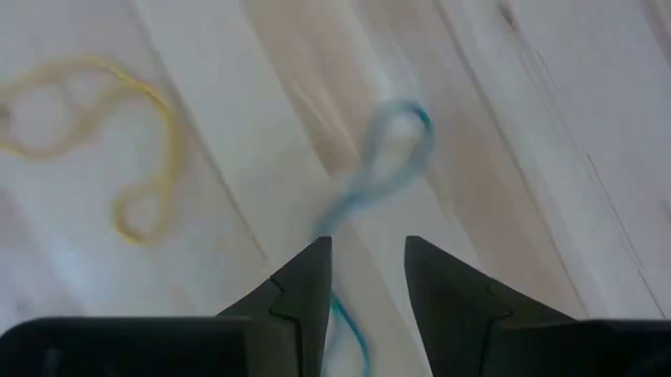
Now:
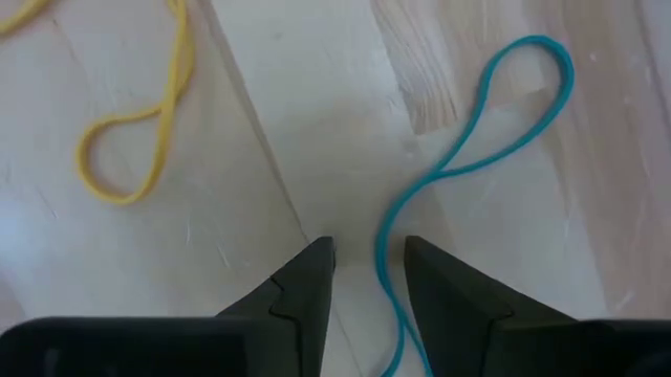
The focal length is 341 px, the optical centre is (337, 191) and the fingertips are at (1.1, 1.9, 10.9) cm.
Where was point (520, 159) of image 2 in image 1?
[409, 191]
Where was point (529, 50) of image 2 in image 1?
[402, 114]
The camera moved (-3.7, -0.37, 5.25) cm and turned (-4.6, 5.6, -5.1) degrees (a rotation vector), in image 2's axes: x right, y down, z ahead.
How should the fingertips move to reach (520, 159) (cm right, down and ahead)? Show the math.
Same point in image 1: (409, 191)
Lens distortion: small
Without the rotation = (409, 191) rotated by (4.6, -5.6, 5.1) degrees = (376, 169)
Parallax in x = 376 − 520 = -144 px
Pixels from centre = 376 − 337 = 39 px
Depth = (focal length × move right − pixels from centre × move ahead) / parallax = (341 × (-3.7) − 39 × 5.25) / (-144) = (-1261.7 − 204.75) / (-144) = -1466.45 / (-144) = 10.2 cm
Right of the camera = (x − centre x) × depth / focal length = (520 − 337) × 10.2 / 341 = 5.5 cm
Down from the camera = (y − centre y) × depth / focal length = (159 − 191) × 10.2 / 341 = -1.0 cm
From the fingertips = (right, down, depth) − fingertips = (5.5, -1.0, 10.2) − (1.1, 1.9, 10.9) = (4.4, -2.9, -0.7) cm
Would the fingertips close on that exact spot? no
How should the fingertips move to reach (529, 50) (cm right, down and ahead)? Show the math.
Same point in image 1: (402, 114)
Lens distortion: small
Without the rotation = (402, 114) rotated by (4.6, -5.6, 5.1) degrees = (377, 91)
Parallax in x = 377 − 529 = -152 px
Pixels from centre = 377 − 337 = 40 px
Depth = (focal length × move right − pixels from centre × move ahead) / parallax = (341 × (-3.7) − 40 × 5.25) / (-152) = (-1261.7 − 210) / (-152) = -1471.7 / (-152) = 9.7 cm
Right of the camera = (x − centre x) × depth / focal length = (529 − 337) × 9.7 / 341 = 5.5 cm
Down from the camera = (y − centre y) × depth / focal length = (50 − 191) × 9.7 / 341 = -4.0 cm
From the fingertips = (right, down, depth) − fingertips = (5.5, -4.0, 9.7) − (1.1, 1.9, 10.9) = (4.4, -5.9, -1.2) cm
Would the fingertips close on that exact spot? no
